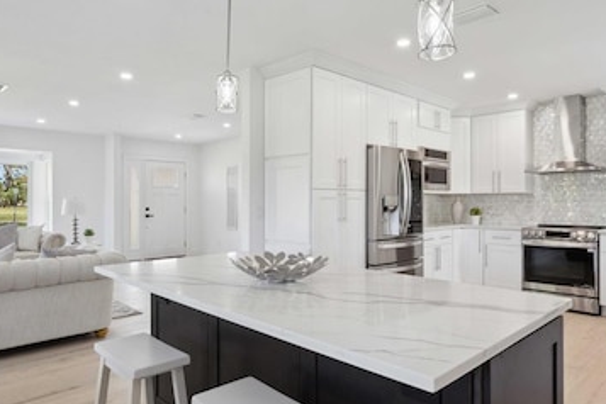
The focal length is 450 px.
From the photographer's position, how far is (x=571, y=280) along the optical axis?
484cm

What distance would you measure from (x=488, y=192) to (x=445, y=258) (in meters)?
1.11

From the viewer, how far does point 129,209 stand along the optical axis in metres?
8.67

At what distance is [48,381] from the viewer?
3087 mm

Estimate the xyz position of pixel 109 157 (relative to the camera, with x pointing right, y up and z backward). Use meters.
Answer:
(-3.61, 0.84, -8.30)

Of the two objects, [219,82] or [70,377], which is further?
[70,377]

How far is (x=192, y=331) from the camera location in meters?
2.11

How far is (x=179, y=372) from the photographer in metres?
1.80

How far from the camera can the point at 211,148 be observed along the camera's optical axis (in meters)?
9.36

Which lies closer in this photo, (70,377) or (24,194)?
(70,377)

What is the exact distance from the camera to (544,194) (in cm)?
558

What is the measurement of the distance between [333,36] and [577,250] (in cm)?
351

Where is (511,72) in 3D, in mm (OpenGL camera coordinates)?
(1985, 1235, -4242)

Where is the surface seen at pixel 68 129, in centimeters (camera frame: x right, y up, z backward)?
(-405, 125, -769)

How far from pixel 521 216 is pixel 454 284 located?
14.9 ft

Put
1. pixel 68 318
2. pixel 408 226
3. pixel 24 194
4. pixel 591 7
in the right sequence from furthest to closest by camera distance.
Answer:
pixel 24 194 → pixel 408 226 → pixel 68 318 → pixel 591 7

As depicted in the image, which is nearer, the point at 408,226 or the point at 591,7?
the point at 591,7

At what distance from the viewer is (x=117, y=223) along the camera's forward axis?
8.31 m

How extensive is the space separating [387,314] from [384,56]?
2.97m

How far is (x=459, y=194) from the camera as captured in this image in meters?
6.03

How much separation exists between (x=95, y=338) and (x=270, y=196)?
6.72 feet

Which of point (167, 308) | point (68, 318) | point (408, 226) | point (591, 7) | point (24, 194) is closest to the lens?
point (167, 308)

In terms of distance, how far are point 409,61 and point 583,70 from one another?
5.57 ft
